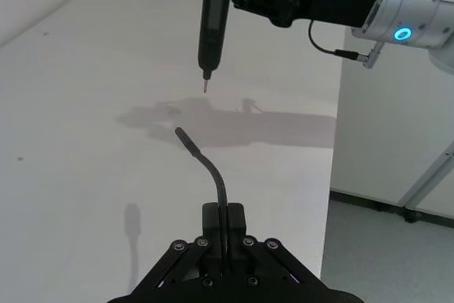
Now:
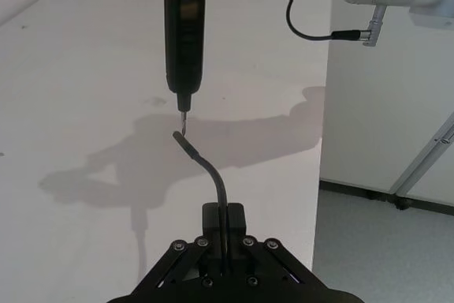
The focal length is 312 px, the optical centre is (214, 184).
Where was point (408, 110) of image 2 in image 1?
[420, 123]
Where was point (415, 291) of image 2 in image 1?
out of view
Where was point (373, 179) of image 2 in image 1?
[383, 191]
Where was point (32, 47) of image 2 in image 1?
[54, 53]
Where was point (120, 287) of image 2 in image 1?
hidden
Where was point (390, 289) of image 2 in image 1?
[396, 302]
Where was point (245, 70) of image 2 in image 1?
[258, 81]
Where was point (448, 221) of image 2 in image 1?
out of view
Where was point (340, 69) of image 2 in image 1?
[352, 81]
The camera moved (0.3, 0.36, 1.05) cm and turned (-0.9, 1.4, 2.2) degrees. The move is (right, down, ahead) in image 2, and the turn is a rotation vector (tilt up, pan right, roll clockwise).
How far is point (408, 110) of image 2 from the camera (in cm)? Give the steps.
In image 1: (420, 123)
Lens distortion: small
With the camera's turn undone = (420, 123) rotated by (0.9, -1.4, -2.2) degrees = (407, 111)
Disparity in x = 407 - 408 = -1 px, too small to triangulate
Depth: about 95.5 cm
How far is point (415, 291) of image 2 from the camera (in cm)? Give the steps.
In image 1: out of view, so can't triangulate
Depth: about 106.5 cm
